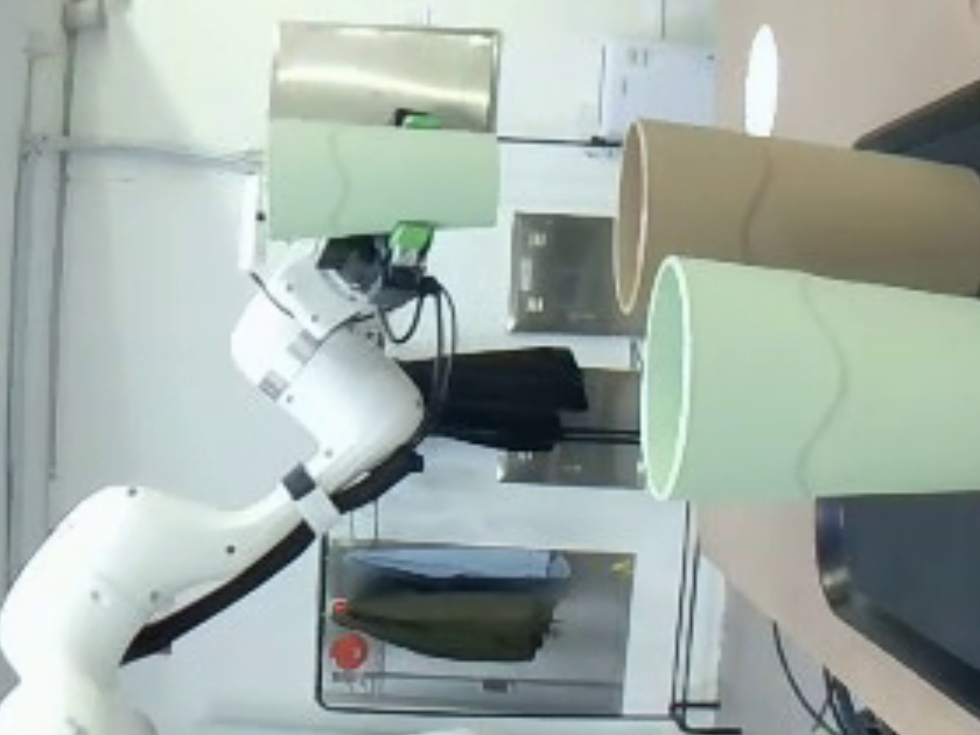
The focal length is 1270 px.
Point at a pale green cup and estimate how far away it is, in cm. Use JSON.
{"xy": [799, 386], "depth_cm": 40.1}
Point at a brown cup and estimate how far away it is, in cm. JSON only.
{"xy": [705, 194], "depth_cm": 50.1}
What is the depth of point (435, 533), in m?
4.246
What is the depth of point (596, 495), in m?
4.209
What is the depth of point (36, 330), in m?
4.292
